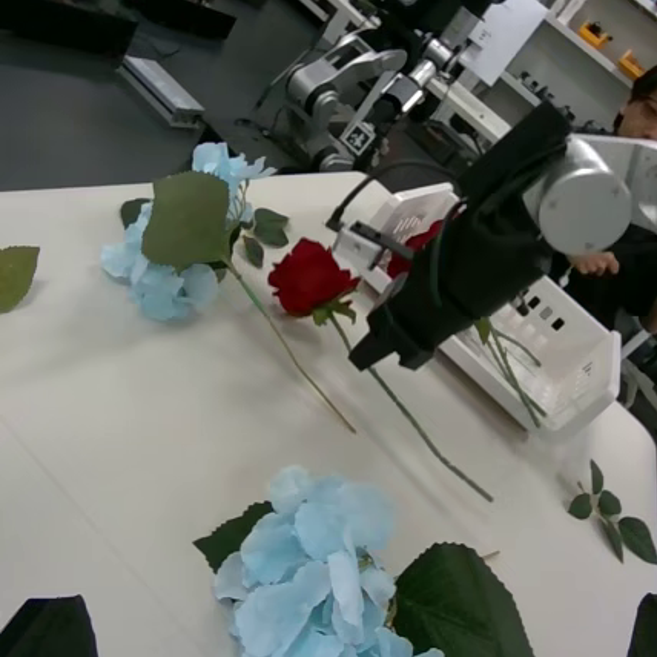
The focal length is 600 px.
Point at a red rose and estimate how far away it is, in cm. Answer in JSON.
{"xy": [307, 277], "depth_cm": 56.0}
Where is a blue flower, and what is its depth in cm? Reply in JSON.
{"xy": [154, 290], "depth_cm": 49.8}
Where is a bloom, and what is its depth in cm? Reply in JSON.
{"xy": [310, 608], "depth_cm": 32.9}
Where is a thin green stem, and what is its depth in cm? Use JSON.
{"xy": [410, 416], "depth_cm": 63.7}
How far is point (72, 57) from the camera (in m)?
2.559
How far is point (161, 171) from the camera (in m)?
2.331
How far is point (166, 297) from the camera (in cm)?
50.4
